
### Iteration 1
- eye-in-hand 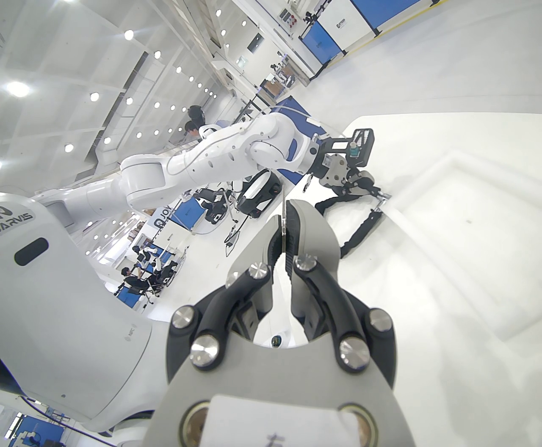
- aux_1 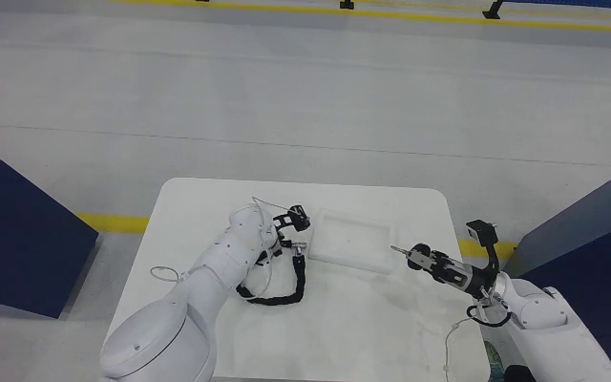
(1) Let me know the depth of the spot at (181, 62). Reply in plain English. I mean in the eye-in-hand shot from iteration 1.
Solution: In camera coordinates, the spot at (181, 62) has a depth of 5.27 m.

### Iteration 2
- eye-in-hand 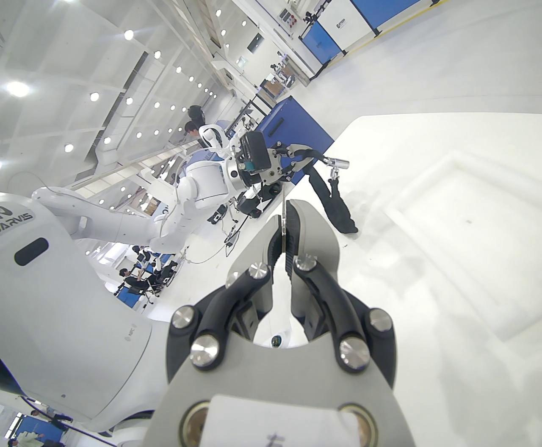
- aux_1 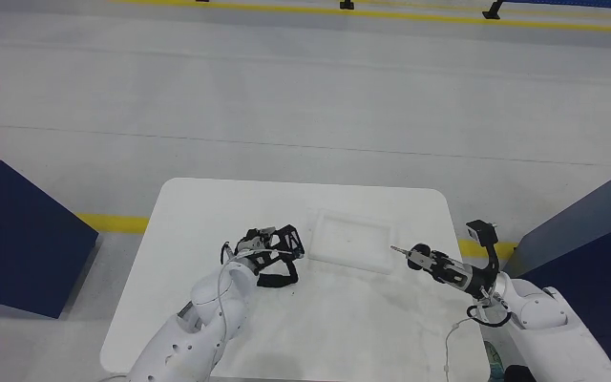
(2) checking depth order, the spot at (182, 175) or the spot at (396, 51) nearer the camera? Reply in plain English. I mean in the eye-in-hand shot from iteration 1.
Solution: Checking the spot at (182, 175) against the spot at (396, 51), the one with less depth is the spot at (182, 175).
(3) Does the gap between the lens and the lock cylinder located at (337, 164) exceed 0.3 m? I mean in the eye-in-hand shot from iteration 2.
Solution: Yes.
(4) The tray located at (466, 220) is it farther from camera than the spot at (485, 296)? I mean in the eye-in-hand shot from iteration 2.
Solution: Yes.
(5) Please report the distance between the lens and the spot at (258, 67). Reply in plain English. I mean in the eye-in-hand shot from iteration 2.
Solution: The estimated depth of the spot at (258, 67) from the camera is 6.02 m.
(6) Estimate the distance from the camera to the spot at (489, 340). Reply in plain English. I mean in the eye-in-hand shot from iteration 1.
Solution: The camera is separated from the spot at (489, 340) by 0.21 m.
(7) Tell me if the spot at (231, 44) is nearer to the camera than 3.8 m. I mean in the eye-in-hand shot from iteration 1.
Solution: No.
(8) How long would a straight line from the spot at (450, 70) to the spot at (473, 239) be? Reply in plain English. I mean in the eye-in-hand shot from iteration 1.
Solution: Between the spot at (450, 70) and the spot at (473, 239), the distance is 2.01 m.
